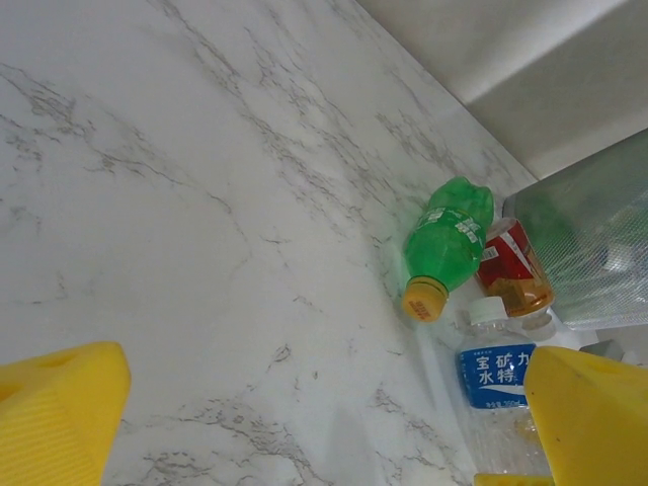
Question: Which direction of camera yaw, left or right, would take the red-labelled bottle seen at <514, 268> farther from the middle of the image? Answer in JSON.
Answer: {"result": "left"}

Question: Would the red-labelled bottle seen at <514, 268> be right of centre in a horizontally flipped copy of this image? Answer in JSON.
Answer: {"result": "no"}

